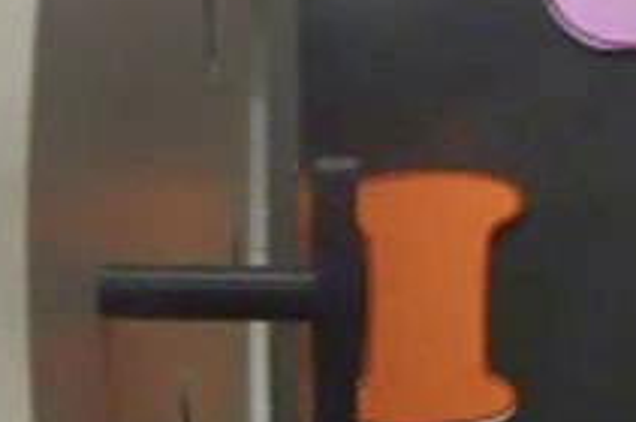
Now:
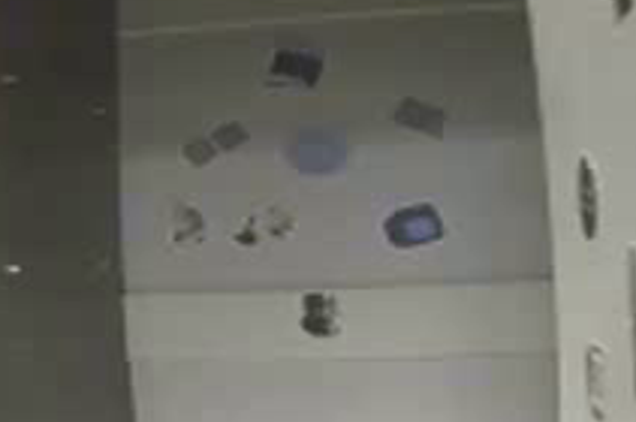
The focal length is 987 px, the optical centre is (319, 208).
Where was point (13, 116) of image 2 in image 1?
out of view
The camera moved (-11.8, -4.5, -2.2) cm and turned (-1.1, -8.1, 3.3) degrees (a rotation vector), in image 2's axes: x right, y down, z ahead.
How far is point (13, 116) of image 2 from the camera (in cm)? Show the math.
In image 1: out of view, so can't triangulate
Depth by eye: about 74.2 cm
